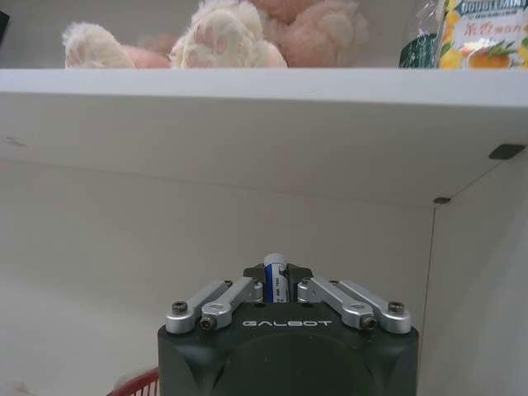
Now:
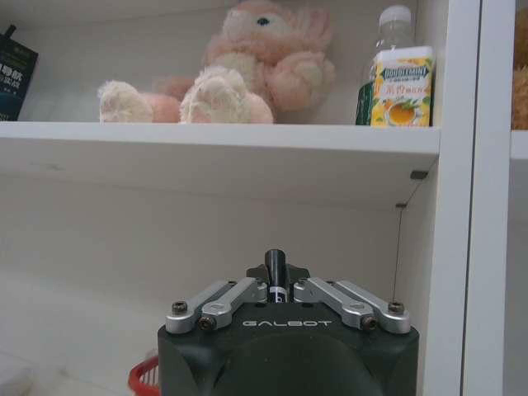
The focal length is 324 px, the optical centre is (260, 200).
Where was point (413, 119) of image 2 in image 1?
[508, 68]
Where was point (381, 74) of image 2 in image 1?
[456, 9]
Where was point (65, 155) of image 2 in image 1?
[20, 121]
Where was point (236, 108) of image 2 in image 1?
[249, 52]
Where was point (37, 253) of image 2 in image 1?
out of view
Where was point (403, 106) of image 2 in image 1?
[492, 51]
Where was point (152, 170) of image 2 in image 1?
[133, 145]
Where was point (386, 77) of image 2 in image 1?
[464, 12]
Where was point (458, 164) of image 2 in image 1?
out of view
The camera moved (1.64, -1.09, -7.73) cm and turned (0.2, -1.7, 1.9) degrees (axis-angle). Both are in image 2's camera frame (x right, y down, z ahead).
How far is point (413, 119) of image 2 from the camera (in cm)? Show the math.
In image 1: (508, 68)
Lens distortion: small
Corrected for the turn = (508, 68) rotated by (-0.2, 1.7, -1.9) degrees = (519, 58)
Shift in x = 519 - 413 = 106 px
Pixels from centre = 519 - 260 = 259 px
Depth = (focal length · move right - pixels from centre · move ahead) / shift = (324 · 1.64 - 259 · (-7.73)) / 106 = (531.36 - (-2002.07)) / 106 = 2533.43 / 106 = 23.9 cm
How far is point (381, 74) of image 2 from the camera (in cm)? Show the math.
In image 1: (456, 9)
Lens distortion: small
Corrected for the turn = (456, 9) rotated by (-0.2, 1.7, -1.9) degrees = (462, 0)
Shift in x = 462 - 381 = 81 px
Pixels from centre = 462 - 260 = 202 px
Depth = (focal length · move right - pixels from centre · move ahead) / shift = (324 · 1.64 - 202 · (-7.73)) / 81 = (531.36 - (-1561.46)) / 81 = 2092.82 / 81 = 25.8 cm
